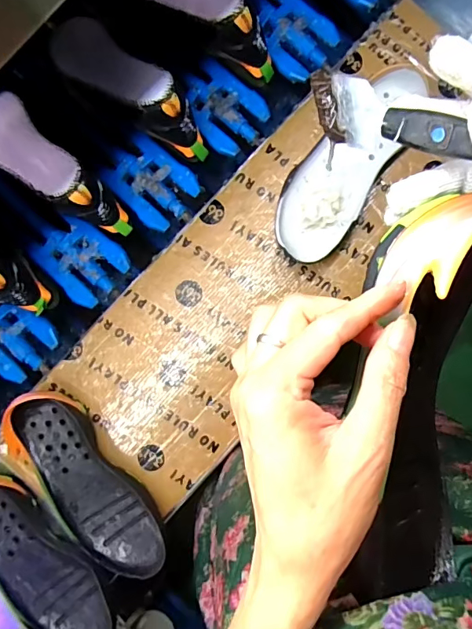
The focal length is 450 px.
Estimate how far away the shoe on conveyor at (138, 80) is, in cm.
56.9
